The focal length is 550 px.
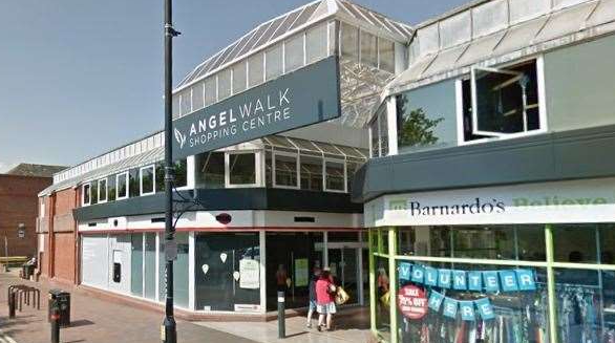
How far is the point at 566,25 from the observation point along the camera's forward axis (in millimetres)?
7975

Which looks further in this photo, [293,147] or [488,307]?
[293,147]

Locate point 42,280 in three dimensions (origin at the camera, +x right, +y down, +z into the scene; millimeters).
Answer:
(-16397, 6755, 33568)

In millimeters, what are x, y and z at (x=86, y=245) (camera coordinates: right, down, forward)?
(-10886, 3672, 26789)

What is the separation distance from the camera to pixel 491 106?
8.64 metres

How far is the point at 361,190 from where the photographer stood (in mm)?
11494

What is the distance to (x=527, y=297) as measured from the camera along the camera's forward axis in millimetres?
8604

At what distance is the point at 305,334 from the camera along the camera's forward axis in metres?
14.6

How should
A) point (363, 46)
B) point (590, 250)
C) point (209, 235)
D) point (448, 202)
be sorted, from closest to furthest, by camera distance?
point (590, 250) < point (448, 202) < point (363, 46) < point (209, 235)

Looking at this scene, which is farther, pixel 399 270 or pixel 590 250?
pixel 399 270

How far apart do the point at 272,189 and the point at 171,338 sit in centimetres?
817

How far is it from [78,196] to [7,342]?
610 inches

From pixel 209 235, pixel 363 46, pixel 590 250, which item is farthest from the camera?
pixel 209 235

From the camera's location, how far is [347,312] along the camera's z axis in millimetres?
18031

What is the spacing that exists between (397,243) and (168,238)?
4.21m

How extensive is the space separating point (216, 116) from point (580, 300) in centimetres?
729

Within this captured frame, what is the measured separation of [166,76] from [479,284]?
20.8 feet

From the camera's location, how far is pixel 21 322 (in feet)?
57.0

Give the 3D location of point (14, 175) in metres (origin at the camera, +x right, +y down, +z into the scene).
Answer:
(-31.07, 0.45, 57.20)

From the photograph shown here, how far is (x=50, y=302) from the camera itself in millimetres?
14837

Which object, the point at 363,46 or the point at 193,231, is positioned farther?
the point at 193,231

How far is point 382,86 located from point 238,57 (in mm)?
4732

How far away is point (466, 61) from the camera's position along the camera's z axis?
9.07 metres
